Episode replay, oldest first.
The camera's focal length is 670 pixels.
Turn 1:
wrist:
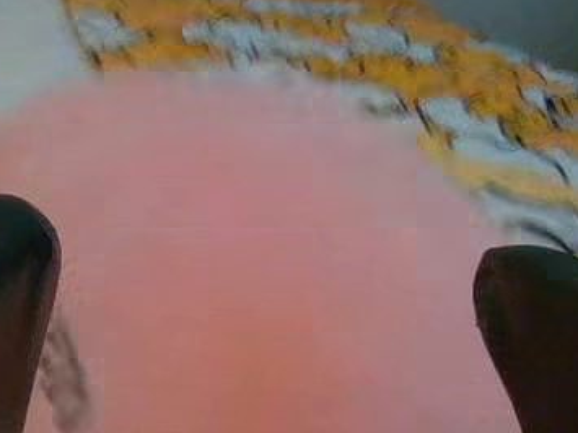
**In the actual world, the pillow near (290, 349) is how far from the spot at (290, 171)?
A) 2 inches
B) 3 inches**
B) 3 inches

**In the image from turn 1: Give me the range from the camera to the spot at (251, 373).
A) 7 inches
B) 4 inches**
A) 7 inches

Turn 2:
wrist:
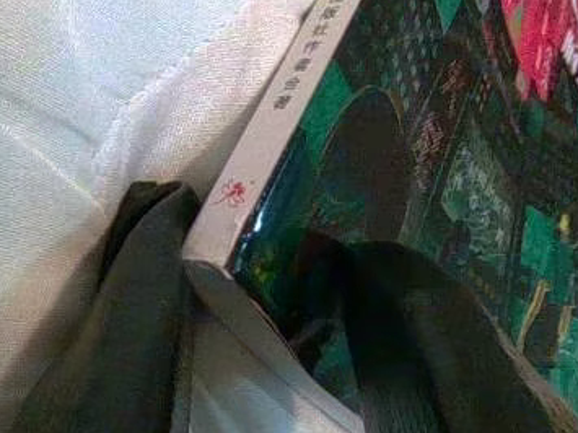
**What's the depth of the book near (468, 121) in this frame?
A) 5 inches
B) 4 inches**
A) 5 inches

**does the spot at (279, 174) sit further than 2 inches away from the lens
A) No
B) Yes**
B) Yes

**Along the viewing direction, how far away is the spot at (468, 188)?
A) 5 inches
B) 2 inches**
A) 5 inches

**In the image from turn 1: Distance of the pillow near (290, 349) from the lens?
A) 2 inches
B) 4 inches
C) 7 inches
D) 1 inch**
C) 7 inches

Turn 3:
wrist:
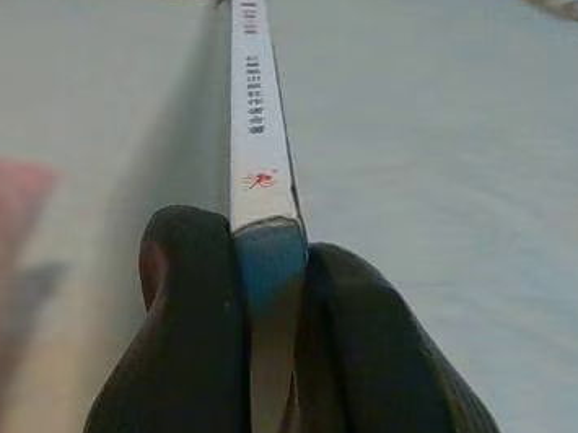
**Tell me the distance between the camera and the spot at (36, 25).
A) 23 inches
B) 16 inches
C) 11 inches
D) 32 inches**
D) 32 inches

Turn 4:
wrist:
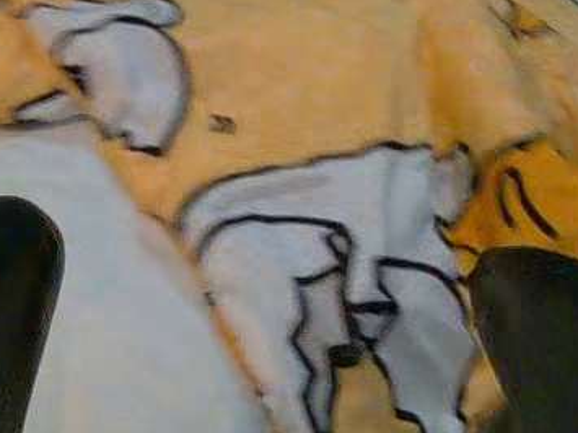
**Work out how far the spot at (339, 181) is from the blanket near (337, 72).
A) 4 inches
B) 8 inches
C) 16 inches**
A) 4 inches

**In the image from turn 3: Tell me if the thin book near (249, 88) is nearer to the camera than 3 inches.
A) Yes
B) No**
B) No

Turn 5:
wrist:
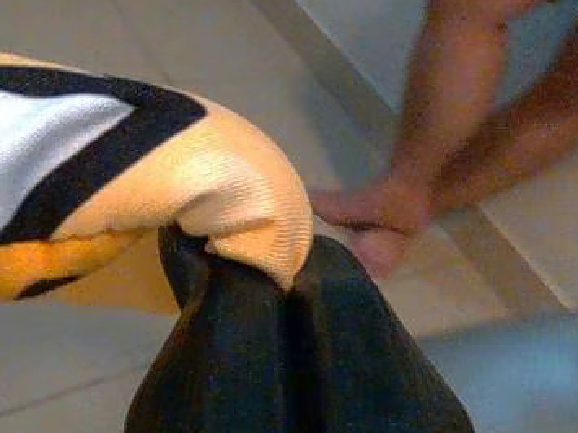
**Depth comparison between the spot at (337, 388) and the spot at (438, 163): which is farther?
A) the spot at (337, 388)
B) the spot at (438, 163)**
B) the spot at (438, 163)

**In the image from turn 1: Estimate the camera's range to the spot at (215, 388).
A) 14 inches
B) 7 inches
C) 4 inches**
B) 7 inches

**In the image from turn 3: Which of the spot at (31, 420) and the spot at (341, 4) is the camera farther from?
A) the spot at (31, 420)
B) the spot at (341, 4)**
B) the spot at (341, 4)

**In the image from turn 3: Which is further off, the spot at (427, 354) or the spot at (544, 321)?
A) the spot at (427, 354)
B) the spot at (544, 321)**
B) the spot at (544, 321)

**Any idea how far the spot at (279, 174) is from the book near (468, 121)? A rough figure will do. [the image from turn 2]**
2 inches

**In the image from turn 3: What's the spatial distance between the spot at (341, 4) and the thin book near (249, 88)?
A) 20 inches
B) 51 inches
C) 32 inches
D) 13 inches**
C) 32 inches

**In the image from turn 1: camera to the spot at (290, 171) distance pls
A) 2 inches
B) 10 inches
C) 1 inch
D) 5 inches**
B) 10 inches

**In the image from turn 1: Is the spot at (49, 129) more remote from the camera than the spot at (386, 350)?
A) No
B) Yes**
B) Yes

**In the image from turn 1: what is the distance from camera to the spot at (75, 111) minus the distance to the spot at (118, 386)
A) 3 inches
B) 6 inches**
B) 6 inches

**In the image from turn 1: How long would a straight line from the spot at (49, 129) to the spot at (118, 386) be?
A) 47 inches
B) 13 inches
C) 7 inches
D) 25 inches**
C) 7 inches

